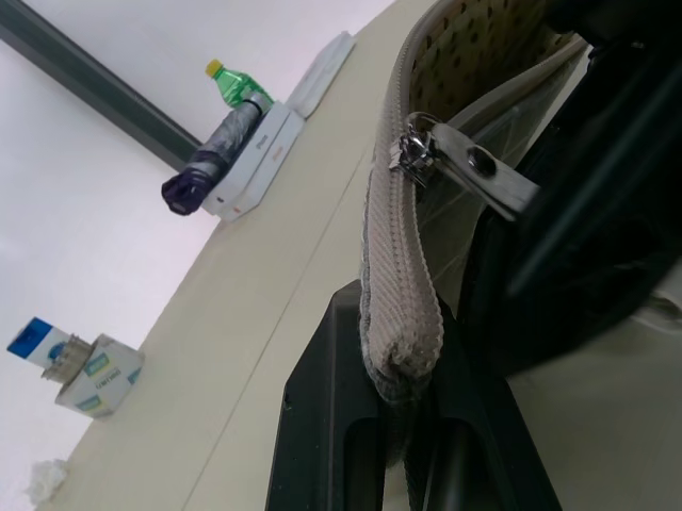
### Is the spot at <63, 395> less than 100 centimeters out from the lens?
yes

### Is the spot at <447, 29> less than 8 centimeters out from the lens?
no

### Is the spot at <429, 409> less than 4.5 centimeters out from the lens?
no

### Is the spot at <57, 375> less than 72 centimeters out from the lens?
yes

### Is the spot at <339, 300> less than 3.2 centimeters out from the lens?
no

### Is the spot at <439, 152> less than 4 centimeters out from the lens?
no

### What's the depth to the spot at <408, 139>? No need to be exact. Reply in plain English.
The camera is separated from the spot at <408, 139> by 8 centimeters.

